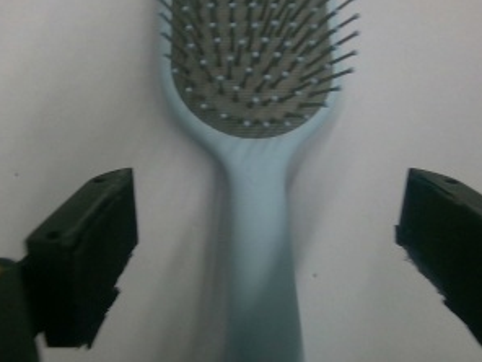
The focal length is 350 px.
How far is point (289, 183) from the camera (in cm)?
14.8
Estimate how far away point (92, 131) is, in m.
0.15
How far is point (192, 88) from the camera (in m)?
0.13
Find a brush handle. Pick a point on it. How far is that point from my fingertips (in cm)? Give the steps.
Where the fingertips would meet: pixel (267, 189), depth ~ 11.4 cm
Brush handle: pixel (264, 336), depth ~ 11.6 cm
Ahead = object depth - fingertip depth = 11.6 - 11.4 = 0.2 cm
Right of the fingertips ~ -0.1 cm
Down from the fingertips ~ 4.9 cm
Total distance = sqrt(ahead**2 + right**2 + down**2) = sqrt(0.2**2 + (-0.1)**2 + 4.9**2) = 4.9 cm
